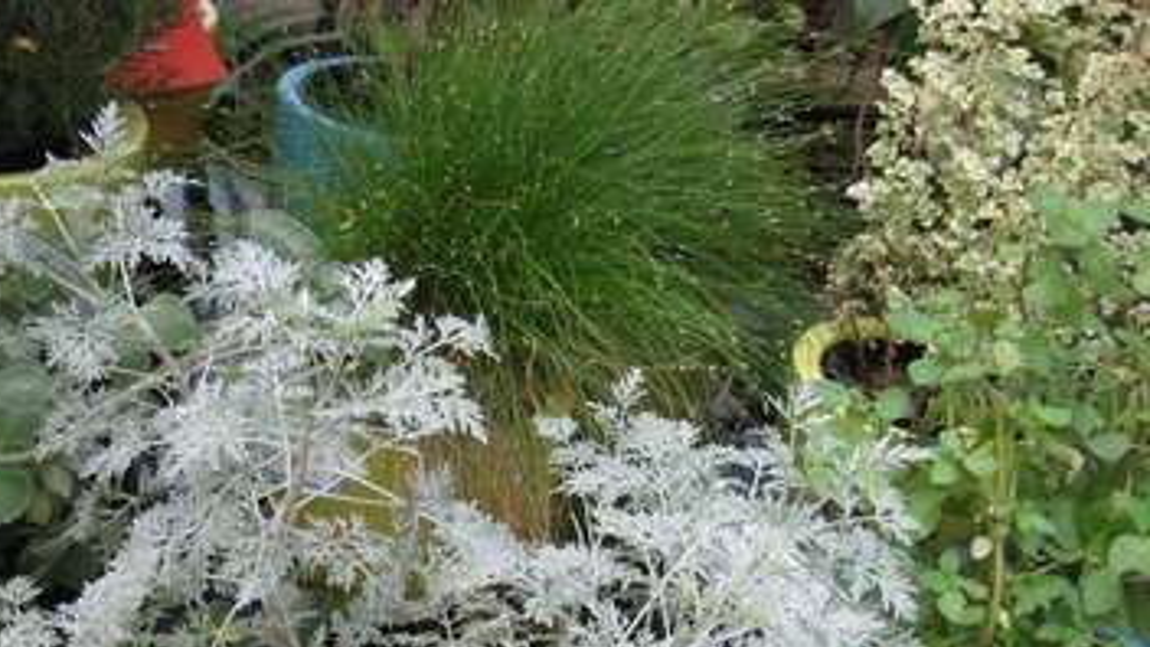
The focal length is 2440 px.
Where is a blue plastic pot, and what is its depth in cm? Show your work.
Position in the image: (315, 125)
Edge pixels: (302, 200), (315, 60)
Apparent size = √((315 − 302)² + (200 − 60)²) = 141 px
Actual size ≈ 11.6 cm
Distance from the camera = focal length × actual size ÷ apparent size = 2440 × 11.6 ÷ 141 = 200.7 cm
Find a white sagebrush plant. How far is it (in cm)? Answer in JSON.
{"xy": [351, 599], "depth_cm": 146.1}
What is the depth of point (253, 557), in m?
1.314
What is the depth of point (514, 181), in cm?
180.3
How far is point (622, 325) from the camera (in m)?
1.759
